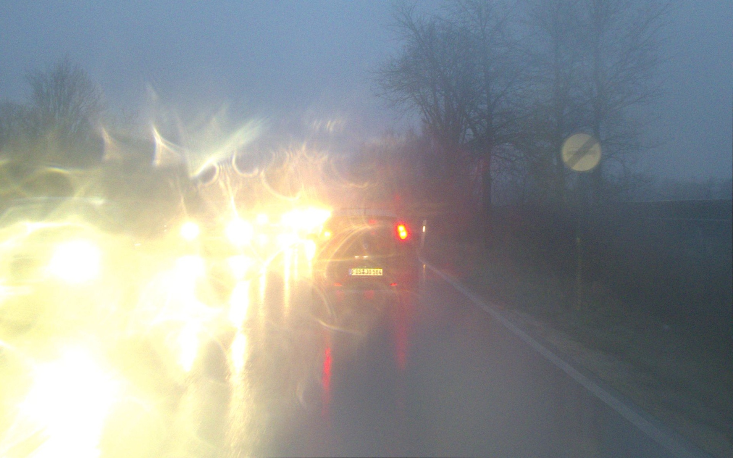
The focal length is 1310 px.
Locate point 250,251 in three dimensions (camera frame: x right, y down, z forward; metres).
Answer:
(-3.59, 0.84, 41.29)

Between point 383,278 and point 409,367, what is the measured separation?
4.48ft

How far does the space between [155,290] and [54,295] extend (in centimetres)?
129

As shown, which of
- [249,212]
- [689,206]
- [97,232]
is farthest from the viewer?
[249,212]

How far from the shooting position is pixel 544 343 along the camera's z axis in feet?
48.2

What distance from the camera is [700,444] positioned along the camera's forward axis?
8.67 metres

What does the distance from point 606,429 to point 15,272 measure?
869 cm

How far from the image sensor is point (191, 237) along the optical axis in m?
41.1

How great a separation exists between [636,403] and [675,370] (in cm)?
151

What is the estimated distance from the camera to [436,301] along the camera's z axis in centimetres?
1907

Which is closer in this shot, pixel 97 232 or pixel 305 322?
pixel 97 232

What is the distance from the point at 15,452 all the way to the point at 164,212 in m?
38.4

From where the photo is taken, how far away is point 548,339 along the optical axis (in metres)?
15.1

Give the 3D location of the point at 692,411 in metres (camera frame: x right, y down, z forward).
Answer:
(2.49, 1.41, 9.92)

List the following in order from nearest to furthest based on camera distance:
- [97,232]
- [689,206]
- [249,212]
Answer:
[97,232] < [689,206] < [249,212]

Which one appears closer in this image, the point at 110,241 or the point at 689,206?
the point at 110,241

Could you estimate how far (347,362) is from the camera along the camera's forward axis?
1930 cm

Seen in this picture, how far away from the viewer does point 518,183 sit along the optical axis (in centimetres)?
1922

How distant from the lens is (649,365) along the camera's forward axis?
1307 cm

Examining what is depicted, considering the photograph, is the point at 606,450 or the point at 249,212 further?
the point at 249,212

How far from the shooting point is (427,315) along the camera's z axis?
1932 cm

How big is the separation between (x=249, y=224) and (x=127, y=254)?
24.6 metres

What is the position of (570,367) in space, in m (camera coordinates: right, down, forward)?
(2.00, 1.38, 12.66)
